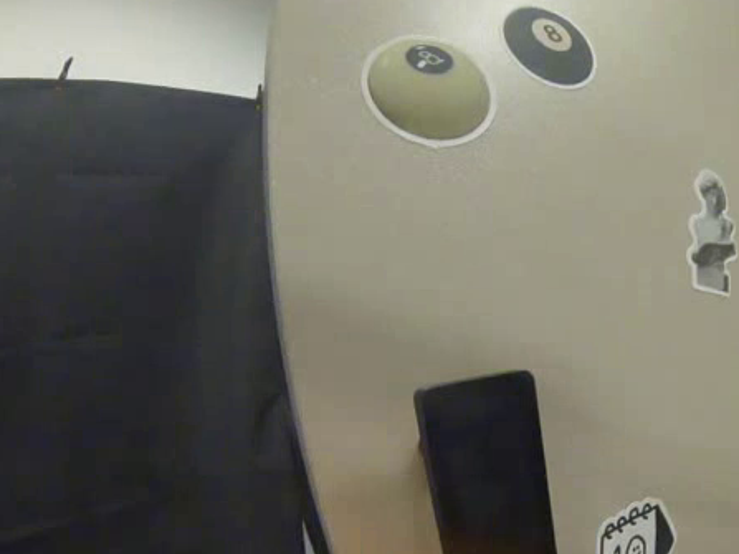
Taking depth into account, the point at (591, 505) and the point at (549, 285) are 8.1 centimeters apart.
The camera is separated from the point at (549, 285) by 15.4 centimeters.
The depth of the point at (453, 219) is 14.9 centimeters.
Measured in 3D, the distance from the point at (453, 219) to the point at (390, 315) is 3.7 centimeters.
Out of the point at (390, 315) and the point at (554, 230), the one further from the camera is the point at (554, 230).
